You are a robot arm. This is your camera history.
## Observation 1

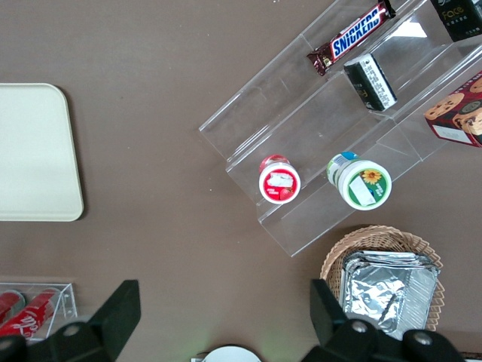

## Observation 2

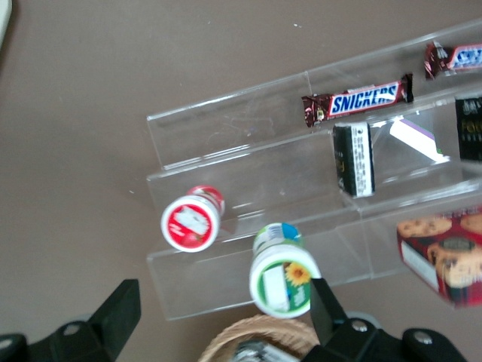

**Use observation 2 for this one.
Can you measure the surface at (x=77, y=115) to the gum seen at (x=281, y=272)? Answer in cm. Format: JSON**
{"answer_cm": 39.6}

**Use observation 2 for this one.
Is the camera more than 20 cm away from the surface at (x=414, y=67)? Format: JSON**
{"answer": true}

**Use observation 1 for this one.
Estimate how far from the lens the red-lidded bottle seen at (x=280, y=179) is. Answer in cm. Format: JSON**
{"answer_cm": 38.1}

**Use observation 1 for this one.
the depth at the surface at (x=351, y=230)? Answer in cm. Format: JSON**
{"answer_cm": 58.1}

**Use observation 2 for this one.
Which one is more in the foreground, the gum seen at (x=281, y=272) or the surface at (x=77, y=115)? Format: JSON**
{"answer": "gum seen at (x=281, y=272)"}

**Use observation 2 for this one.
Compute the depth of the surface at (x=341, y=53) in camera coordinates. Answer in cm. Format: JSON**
{"answer_cm": 40.8}

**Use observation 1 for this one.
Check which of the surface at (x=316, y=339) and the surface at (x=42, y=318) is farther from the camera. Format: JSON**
{"answer": "surface at (x=316, y=339)"}

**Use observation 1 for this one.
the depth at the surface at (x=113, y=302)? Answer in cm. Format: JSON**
{"answer_cm": 11.6}

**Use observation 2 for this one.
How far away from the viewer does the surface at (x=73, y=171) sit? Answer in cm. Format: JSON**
{"answer_cm": 45.4}

